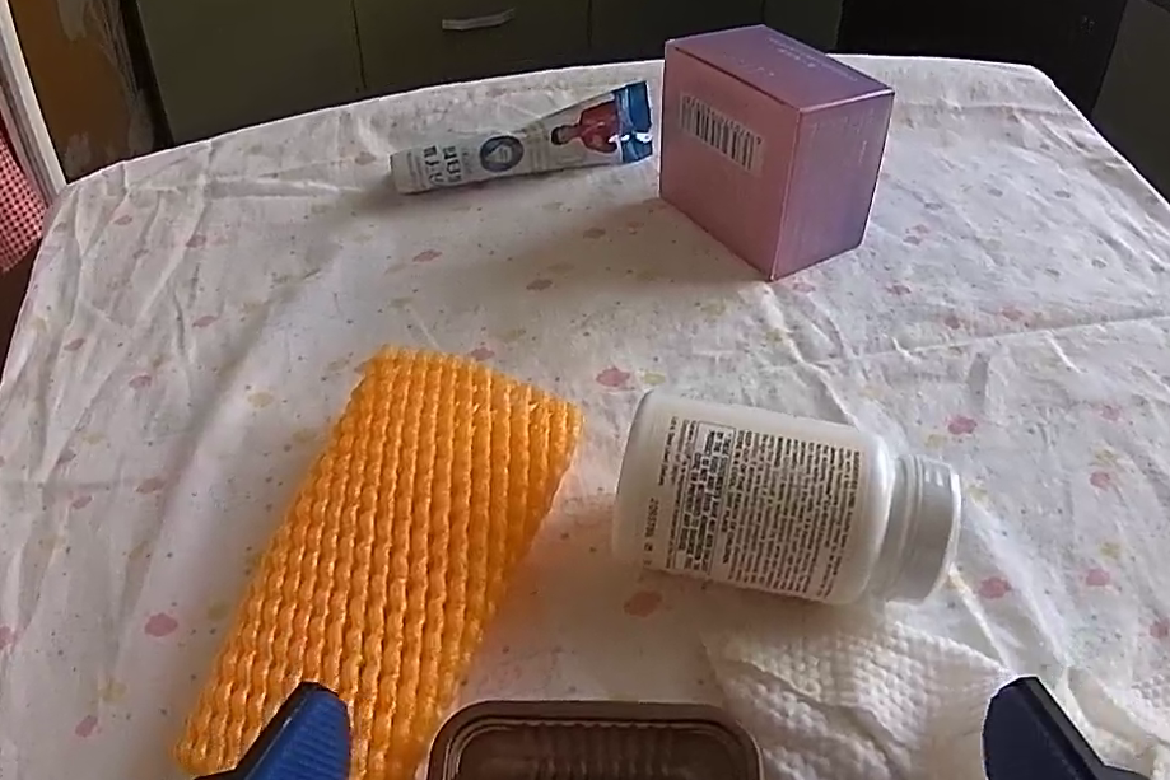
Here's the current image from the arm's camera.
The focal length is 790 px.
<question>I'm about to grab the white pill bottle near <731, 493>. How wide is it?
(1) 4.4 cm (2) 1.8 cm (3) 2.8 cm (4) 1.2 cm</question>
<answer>1</answer>
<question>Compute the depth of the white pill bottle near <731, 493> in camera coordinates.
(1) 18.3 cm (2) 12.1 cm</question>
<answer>1</answer>
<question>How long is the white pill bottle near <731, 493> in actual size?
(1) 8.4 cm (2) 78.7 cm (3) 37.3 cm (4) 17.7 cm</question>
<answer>1</answer>
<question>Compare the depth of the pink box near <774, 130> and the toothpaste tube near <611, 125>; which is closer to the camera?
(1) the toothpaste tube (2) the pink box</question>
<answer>2</answer>
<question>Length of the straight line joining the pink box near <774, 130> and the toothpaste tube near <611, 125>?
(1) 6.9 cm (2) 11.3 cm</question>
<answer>2</answer>
